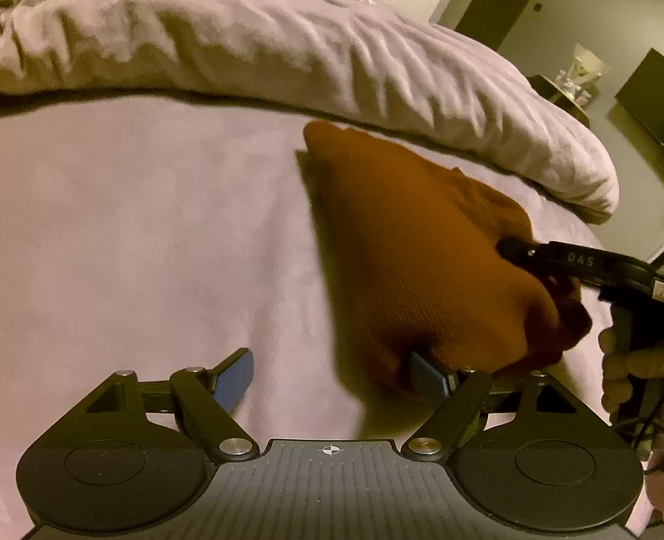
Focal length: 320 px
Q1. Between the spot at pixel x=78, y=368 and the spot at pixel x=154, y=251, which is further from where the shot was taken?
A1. spot at pixel x=154, y=251

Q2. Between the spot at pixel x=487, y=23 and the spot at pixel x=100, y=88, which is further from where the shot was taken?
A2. spot at pixel x=487, y=23

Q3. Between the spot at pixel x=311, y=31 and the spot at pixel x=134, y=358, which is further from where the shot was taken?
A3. spot at pixel x=311, y=31

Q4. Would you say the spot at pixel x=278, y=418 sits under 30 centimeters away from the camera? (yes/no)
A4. Yes

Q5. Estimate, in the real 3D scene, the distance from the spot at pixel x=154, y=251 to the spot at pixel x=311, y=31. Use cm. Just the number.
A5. 30.0

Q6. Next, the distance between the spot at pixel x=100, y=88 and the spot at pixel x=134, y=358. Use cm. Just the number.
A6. 35.7

